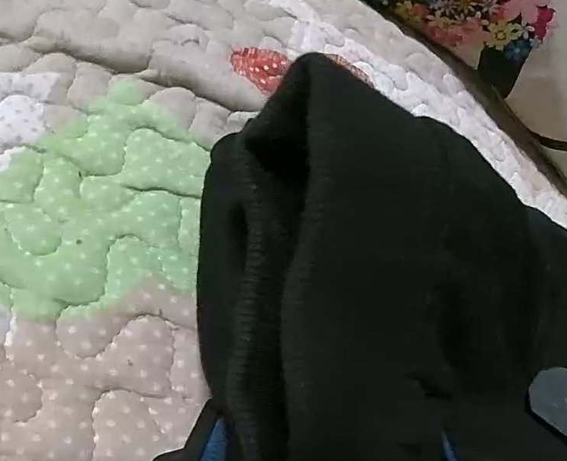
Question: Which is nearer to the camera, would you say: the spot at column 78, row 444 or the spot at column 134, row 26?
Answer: spot at column 78, row 444

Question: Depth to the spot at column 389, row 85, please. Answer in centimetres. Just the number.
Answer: 24.7

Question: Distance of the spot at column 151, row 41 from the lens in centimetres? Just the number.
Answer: 16.9

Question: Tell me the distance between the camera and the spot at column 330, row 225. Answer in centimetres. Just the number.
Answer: 11.2

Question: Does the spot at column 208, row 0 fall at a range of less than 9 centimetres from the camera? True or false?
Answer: False

